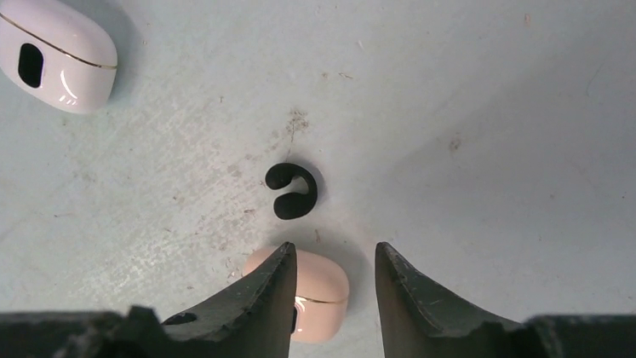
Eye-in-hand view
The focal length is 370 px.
What distance along the pointing axis separates the jaws from the white case @ <65, 72>?
0.067 m
Hey, is the black earbud @ <294, 204> within 0.07 m of your fingertips right now? Return a boolean.
True
what's the side-to-side gap from the fingers to the white case @ <65, 72>
Left: 0.119 m
How far the fingers are from the beige case @ <321, 291>?
0.028 m
